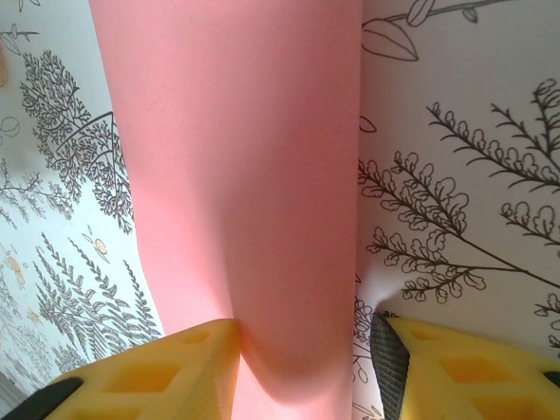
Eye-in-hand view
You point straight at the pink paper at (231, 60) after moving 0.6 inches to the left and 2.5 inches up.
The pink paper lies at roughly 2.8 inches from the camera.
